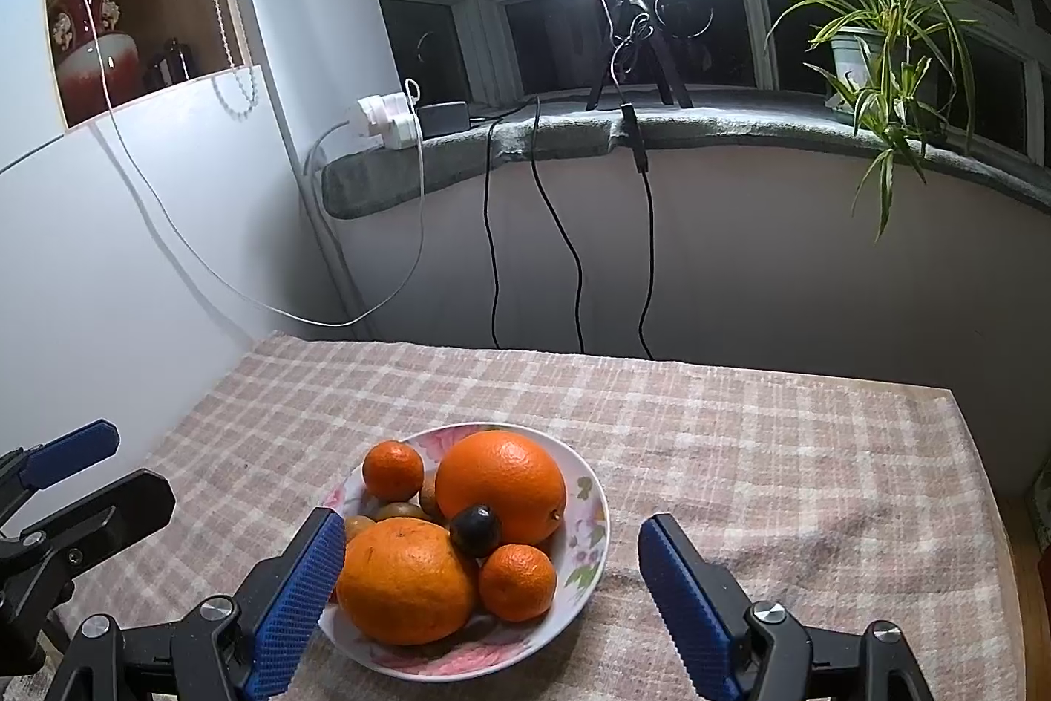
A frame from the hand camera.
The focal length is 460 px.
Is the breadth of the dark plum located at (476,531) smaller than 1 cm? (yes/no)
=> No
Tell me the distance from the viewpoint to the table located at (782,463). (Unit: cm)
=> About 26.4 cm
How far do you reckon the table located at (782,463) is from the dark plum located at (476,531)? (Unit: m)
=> About 0.215 m
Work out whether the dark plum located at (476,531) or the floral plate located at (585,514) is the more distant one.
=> The floral plate
